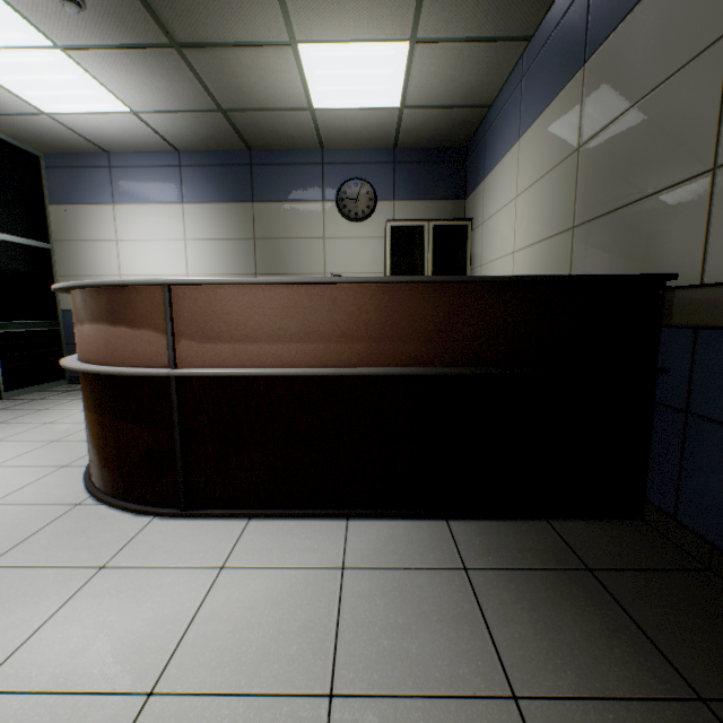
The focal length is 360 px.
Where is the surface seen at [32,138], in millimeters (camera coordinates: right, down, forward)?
(-4220, -2859, 4633)

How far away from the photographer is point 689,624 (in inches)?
47.6

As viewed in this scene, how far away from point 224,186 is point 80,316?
3.88 meters

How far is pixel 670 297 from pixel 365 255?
13.2 feet

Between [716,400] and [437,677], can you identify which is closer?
[437,677]

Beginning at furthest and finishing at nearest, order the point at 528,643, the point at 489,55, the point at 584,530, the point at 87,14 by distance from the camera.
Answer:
the point at 489,55 → the point at 87,14 → the point at 584,530 → the point at 528,643

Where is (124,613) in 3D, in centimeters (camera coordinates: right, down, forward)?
(-83, 89, 127)

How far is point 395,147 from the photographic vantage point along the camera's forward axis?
16.4 feet

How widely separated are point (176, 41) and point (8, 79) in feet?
6.31

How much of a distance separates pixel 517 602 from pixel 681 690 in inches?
17.5

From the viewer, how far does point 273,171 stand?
5070 mm

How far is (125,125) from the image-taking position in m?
4.34

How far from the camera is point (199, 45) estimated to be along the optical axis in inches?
121

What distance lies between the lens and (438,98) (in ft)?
12.6

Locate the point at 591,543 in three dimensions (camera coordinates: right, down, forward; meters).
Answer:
(1.04, 0.82, 1.63)

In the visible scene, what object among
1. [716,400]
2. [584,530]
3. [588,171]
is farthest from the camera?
[588,171]

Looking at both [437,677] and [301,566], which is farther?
[301,566]

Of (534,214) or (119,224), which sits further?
(119,224)

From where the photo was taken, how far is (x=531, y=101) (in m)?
3.05

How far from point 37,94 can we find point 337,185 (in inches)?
130

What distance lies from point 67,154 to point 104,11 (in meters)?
3.26

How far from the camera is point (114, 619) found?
1245 mm

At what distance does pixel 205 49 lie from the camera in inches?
122
